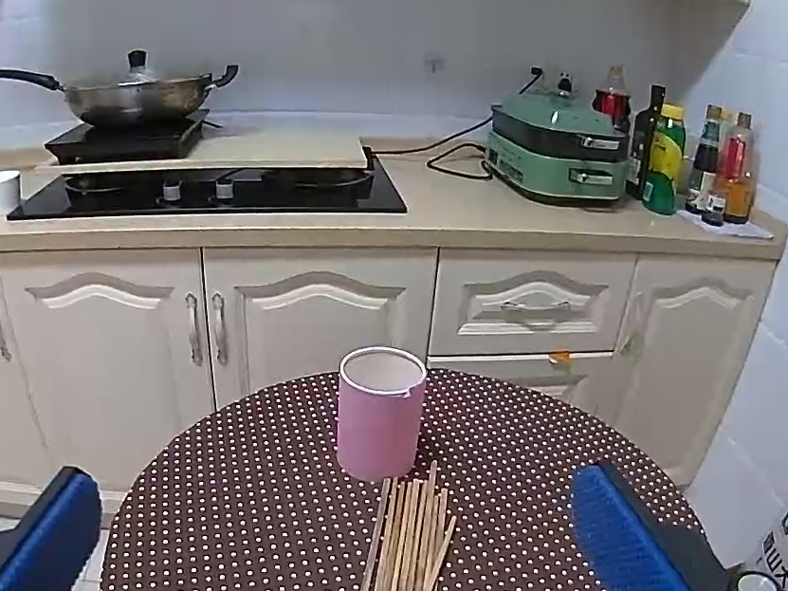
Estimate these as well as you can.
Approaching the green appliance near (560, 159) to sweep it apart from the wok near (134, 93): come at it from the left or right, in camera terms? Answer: left
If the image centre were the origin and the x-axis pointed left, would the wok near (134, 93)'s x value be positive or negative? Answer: positive
